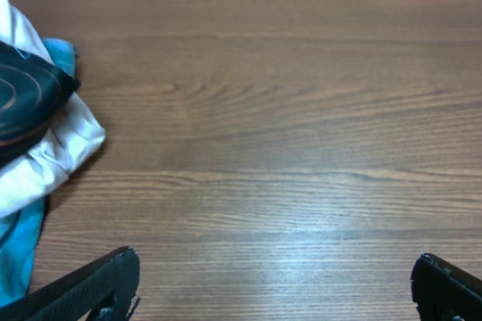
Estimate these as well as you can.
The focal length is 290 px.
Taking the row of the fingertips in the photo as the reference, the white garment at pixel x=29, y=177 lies above it.
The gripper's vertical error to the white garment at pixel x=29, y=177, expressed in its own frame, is 5.1 cm down.
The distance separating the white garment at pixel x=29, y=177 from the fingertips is 26.6 cm.
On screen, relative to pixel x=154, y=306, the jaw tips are higher.
